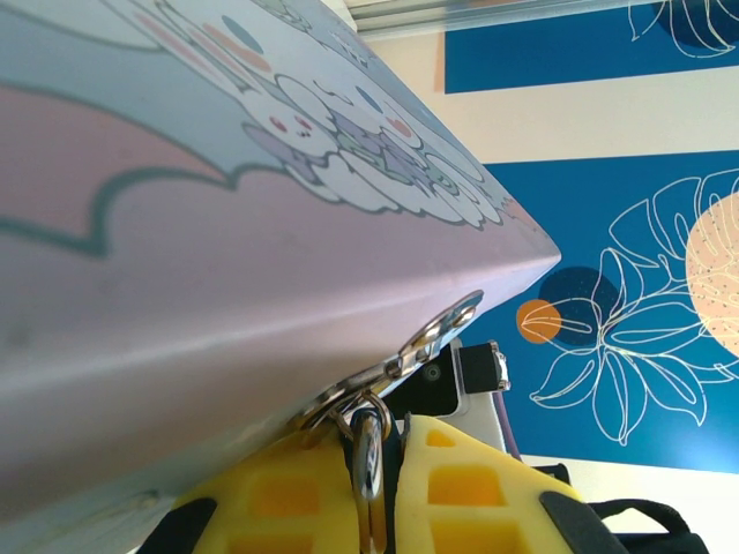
Query: Is it the padlock at (x=370, y=463) or the spot at (x=402, y=61) that's closer to the camera?
Result: The padlock at (x=370, y=463).
Query: is the spot at (x=530, y=97) further away than 30cm from cam
True or false?
Result: True.
Query: Depth of the spot at (x=427, y=260) from the viewer? No need to be exact.
Result: About 9cm.
